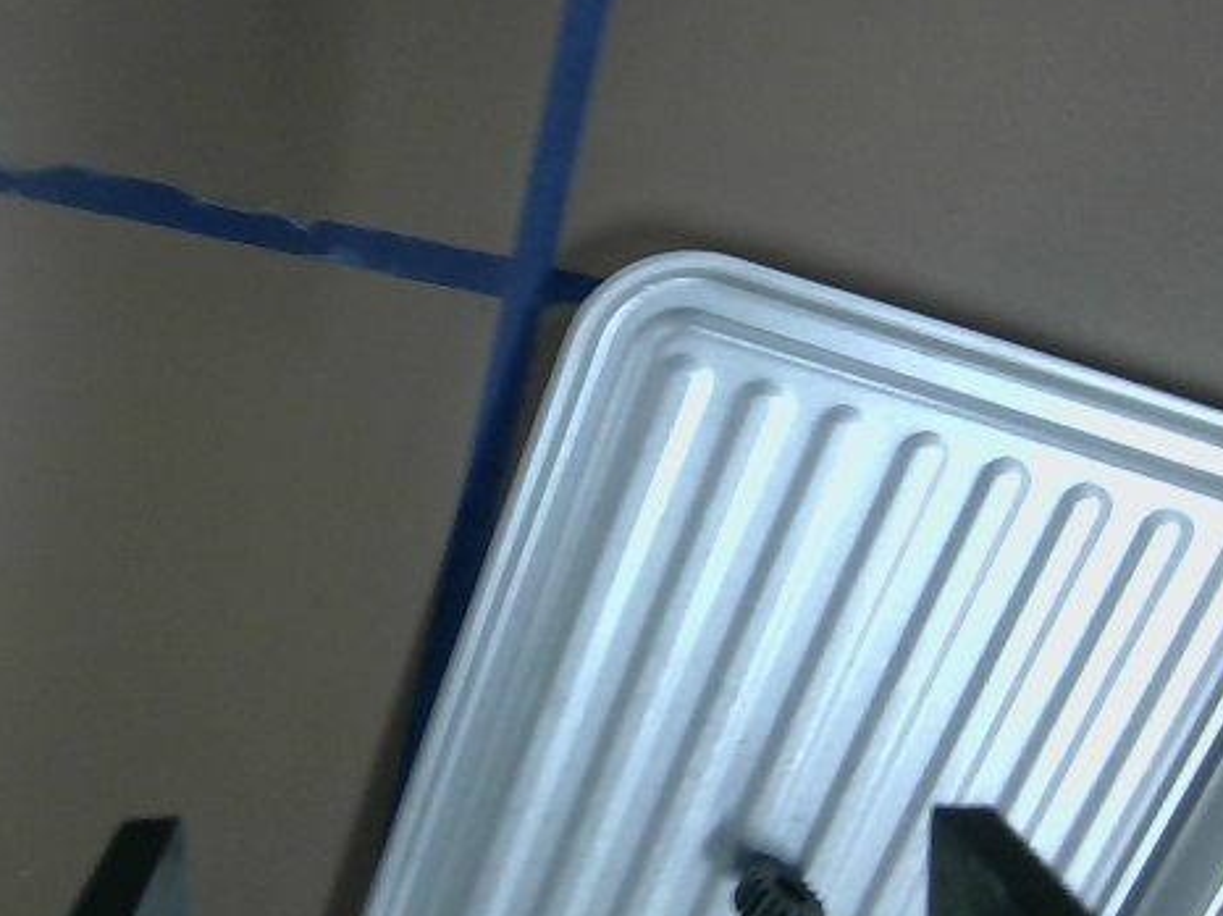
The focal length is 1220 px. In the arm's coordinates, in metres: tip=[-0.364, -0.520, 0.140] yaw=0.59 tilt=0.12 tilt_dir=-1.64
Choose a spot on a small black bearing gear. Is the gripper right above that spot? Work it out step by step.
Small black bearing gear: at (775, 901)
Where the gripper would land: (552, 512)
Gap right in the picture ~ 0.054 m
Gap up in the picture ~ -0.095 m
Picture right, in the arm's axes = (cos(yaw), sin(yaw)) = (cos(0.59), sin(0.59)) = (0.831, 0.556)
Picture up, in the arm's axes = (-sin(yaw), cos(yaw)) = (-0.556, 0.831)
Move = gap right * picture right + gap up * picture up = 0.054 * (0.831, 0.556) + (-0.095) * (-0.556, 0.831) = (0.098, -0.049) m
New position = tip + move = (-0.364, -0.520) + (0.098, -0.049) = (-0.266, -0.569) m
Distance to move = sqrt(0.098**2 + (-0.049)**2) = 0.110 m
Lined up (within 0.02 m)? 0.110 >= 0.02, so no
